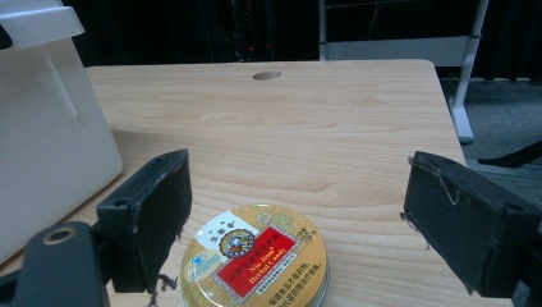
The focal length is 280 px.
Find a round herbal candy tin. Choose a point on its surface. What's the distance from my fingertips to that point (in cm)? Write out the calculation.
Where the fingertips would meet: at (292, 169), depth ≈ 11.2 cm
Round herbal candy tin: at (255, 264), depth ≈ 13.0 cm
Ahead = object depth - fingertip depth = 13.0 - 11.2 = 1.8 cm
Right of the fingertips ≈ -1.6 cm
Down from the fingertips ≈ 4.5 cm
Distance = √(ahead² + right² + down²) = √(1.8² + (-1.6)² + 4.5²) = 5.1 cm
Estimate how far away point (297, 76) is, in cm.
44.7
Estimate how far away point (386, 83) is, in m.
0.37
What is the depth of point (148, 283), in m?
0.07
